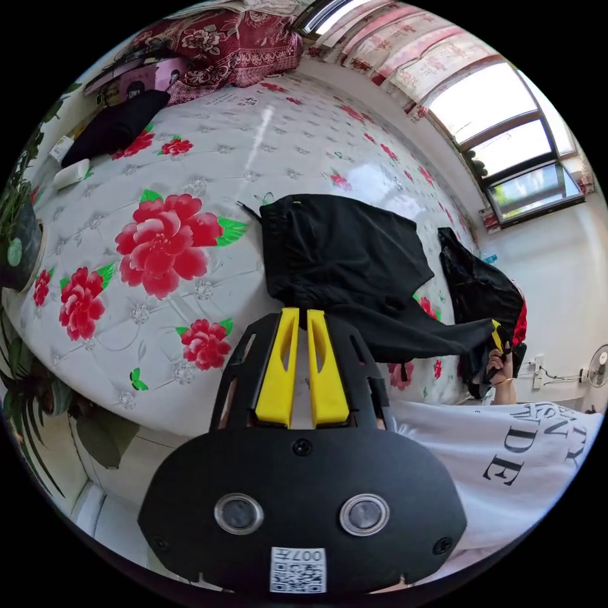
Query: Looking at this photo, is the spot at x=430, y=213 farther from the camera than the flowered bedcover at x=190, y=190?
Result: yes
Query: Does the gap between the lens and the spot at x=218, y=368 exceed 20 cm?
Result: yes
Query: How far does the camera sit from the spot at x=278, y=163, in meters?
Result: Roughly 0.356 m.
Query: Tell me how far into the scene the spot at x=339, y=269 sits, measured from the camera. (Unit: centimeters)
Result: Somewhere near 34.4 cm.
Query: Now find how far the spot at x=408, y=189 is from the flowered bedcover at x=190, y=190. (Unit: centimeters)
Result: About 93.2 cm apart.
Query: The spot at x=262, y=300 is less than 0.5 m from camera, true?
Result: yes
